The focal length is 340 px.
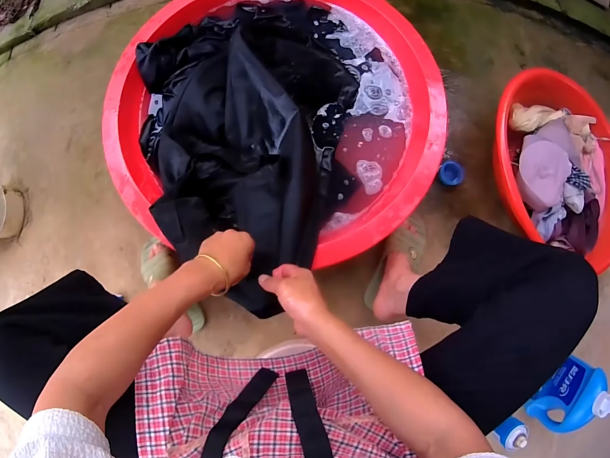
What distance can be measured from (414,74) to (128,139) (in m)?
0.62

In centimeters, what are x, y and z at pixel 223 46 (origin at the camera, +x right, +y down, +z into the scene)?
(-16.5, -39.6, 65.2)

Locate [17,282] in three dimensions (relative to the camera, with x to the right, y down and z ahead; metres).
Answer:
(-0.848, 0.140, 0.749)

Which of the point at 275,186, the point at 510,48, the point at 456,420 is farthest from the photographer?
the point at 510,48

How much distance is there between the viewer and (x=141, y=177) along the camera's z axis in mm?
648

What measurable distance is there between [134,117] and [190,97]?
14.4 cm

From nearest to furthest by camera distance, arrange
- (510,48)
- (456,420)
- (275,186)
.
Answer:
(456,420) → (275,186) → (510,48)

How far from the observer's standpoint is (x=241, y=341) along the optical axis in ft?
2.54

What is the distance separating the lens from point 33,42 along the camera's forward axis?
0.83m

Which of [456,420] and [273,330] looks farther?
[273,330]

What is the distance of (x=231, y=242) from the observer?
44.8 centimetres

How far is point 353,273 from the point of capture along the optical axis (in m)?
0.80

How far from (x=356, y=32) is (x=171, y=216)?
600 mm

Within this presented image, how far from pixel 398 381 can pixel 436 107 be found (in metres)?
0.53

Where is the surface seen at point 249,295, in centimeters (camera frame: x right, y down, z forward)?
(-8.3, 9.9, 50.2)

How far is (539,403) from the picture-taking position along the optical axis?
71.9 centimetres

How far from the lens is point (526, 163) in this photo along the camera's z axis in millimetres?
704

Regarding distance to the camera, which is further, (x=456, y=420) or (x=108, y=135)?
(x=108, y=135)

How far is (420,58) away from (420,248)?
421 mm

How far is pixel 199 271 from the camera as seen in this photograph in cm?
39.0

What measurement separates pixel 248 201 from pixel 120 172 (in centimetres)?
27.5

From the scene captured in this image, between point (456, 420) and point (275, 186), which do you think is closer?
point (456, 420)

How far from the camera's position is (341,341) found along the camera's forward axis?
15.22 inches
